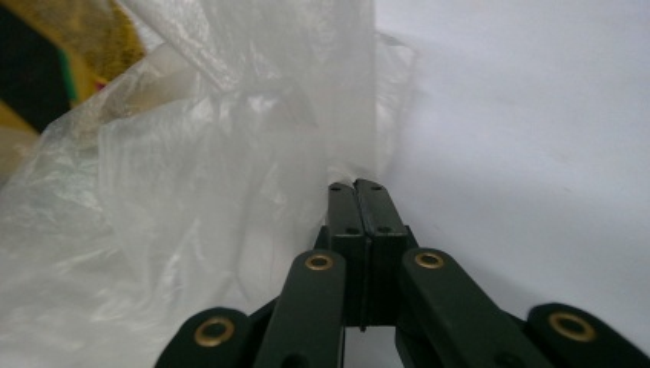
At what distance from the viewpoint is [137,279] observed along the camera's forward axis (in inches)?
4.17

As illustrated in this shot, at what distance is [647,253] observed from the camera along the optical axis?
10.2 cm

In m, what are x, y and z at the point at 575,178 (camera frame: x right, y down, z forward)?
(0.089, -0.002, 0.117)

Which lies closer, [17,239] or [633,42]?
[17,239]

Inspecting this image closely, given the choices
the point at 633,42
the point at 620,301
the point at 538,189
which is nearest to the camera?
the point at 620,301

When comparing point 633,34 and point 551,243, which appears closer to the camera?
point 551,243

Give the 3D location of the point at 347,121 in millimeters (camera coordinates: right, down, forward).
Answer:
(9, -25, 134)

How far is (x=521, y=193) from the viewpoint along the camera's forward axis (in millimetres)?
118

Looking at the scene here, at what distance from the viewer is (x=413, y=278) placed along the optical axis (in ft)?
0.212

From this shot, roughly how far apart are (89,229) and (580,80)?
0.204 m

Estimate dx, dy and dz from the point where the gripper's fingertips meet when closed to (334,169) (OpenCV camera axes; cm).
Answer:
(-0.5, -1.2, 1.0)

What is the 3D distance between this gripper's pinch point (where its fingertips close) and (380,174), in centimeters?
2.1

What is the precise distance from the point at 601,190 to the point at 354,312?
9.9 centimetres

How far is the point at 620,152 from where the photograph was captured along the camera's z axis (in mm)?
120

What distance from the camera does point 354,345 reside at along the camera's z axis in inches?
3.46

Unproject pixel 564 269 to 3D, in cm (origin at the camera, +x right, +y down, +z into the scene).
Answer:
(7.5, 2.7, 10.3)

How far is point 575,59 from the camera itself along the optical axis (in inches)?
5.68

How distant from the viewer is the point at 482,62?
152 mm

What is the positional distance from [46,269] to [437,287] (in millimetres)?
128

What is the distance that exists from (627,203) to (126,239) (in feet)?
0.563

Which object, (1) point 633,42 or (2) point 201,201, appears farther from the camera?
(1) point 633,42

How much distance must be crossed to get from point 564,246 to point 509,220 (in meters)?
0.018

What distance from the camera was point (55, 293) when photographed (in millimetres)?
106

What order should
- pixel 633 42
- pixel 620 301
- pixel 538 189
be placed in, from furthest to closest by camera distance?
pixel 633 42
pixel 538 189
pixel 620 301

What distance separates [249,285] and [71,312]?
2.22 inches

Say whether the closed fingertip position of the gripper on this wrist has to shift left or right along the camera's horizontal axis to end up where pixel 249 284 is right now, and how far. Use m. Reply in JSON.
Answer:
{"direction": "left", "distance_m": 0.031}

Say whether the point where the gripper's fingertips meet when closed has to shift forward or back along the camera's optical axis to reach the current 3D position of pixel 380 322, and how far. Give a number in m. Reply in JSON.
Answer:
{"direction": "back", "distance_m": 0.034}
